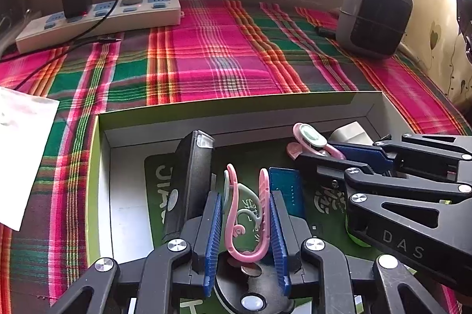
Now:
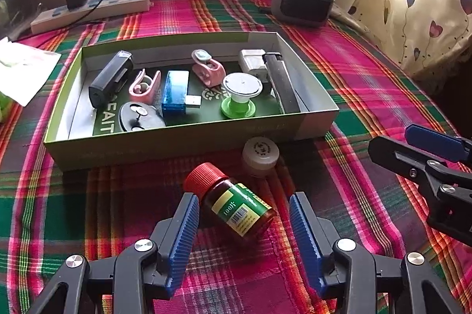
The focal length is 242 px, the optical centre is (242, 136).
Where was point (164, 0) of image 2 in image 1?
[197, 9]
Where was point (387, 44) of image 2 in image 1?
[433, 72]
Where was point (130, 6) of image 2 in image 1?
[154, 17]
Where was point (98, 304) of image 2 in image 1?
on the gripper
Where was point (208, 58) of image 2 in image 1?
[324, 143]
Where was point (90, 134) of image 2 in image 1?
hidden
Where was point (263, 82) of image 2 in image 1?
hidden
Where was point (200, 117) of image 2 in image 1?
hidden
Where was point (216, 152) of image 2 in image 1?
hidden
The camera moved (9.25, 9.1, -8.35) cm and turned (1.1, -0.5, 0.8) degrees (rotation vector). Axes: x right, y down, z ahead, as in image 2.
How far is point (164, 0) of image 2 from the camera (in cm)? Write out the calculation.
Match in image 1: (197, 9)
Lens distortion: too large to triangulate
Depth ≈ 44.2 cm
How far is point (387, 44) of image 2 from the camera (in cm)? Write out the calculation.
Match in image 1: (433, 72)
Lens distortion: too large to triangulate
Depth ≈ 53.4 cm
